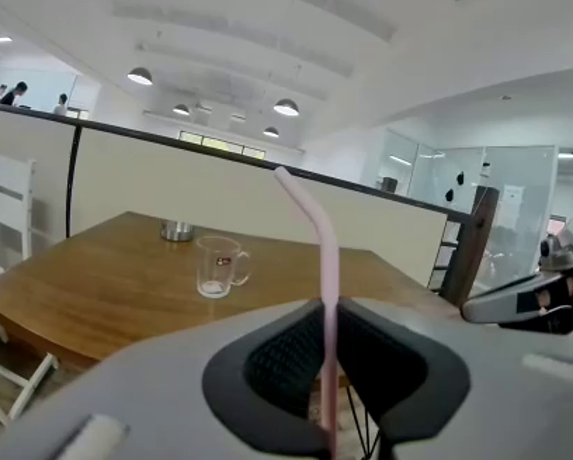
Determine whether the straw at (327, 318) is positioned farther from the camera than the spot at pixel (292, 145).
no

Along the viewing direction, how far away is the spot at pixel (232, 86)? Reply in plain English.
203.2 inches from the camera.

How far away does the spot at pixel (447, 308) sit from the point where this was shot? Reply in plain English.
Around 18.2 inches.

Tell me how far into the scene the spot at pixel (184, 151) sits, measured from the camera. Reply in plain English.
Looks like 28.3 inches.

What's the camera depth reading for the spot at pixel (205, 149)? Reply in plain English.
28.9 inches or so.

